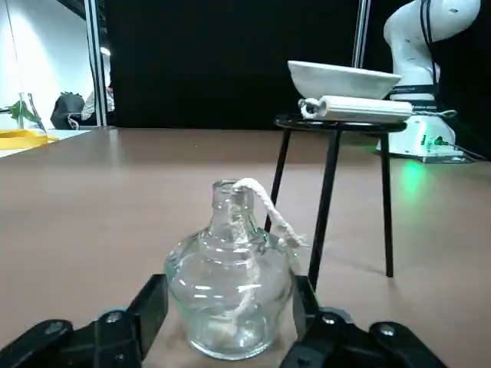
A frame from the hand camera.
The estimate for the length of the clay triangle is 2 in.
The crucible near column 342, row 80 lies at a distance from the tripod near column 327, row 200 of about 3 in.
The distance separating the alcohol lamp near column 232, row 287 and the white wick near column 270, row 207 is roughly 2 in.
